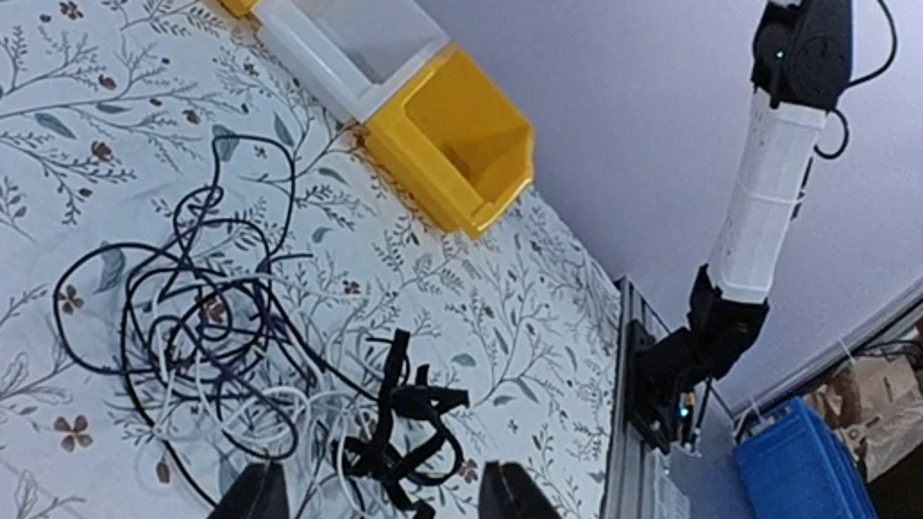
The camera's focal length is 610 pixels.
In the photo, does the yellow bin at (453, 178) appear to the left of the hand?
no
How far in front of the tool tip does the yellow bin at (453, 178) sit along the gripper's axis, ignoring sideways offset?
33.9 centimetres
